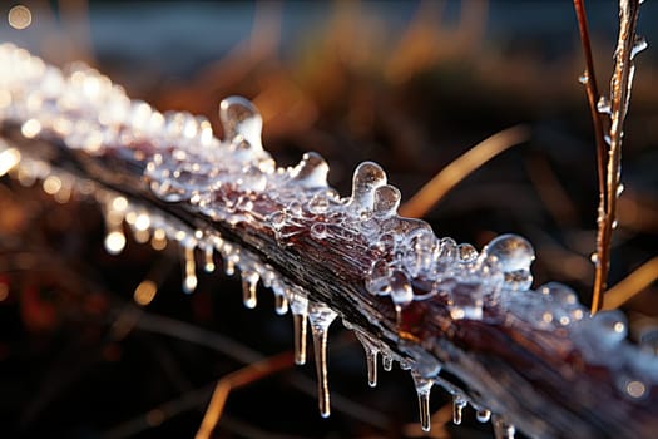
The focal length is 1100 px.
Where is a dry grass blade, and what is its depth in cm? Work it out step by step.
Location: (463, 169)
Edges: (401, 215), (524, 126)
Size in the image = √((524 − 401)² + (215 − 126)²) = 152 px
Actual size ≈ 2.8 cm
Distance = focal length × actual size ÷ size in the image = 1100 × 2.8 ÷ 152 = 20.3 cm
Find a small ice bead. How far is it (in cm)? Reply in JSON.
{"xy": [241, 121], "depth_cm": 13.9}
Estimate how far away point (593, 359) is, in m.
0.098
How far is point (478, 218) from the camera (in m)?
0.230
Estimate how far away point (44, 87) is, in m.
0.182
